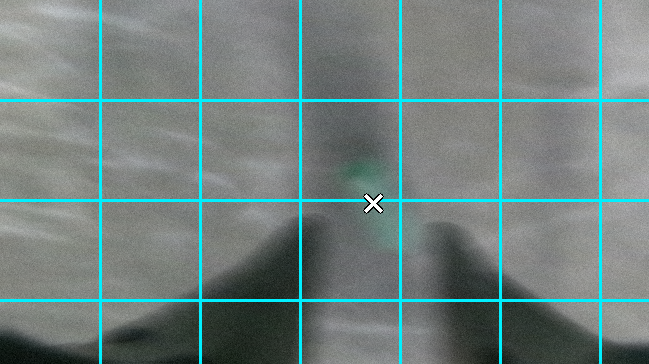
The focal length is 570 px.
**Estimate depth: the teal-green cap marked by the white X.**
about 18.3 cm

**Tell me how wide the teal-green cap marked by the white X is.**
about 1.3 cm

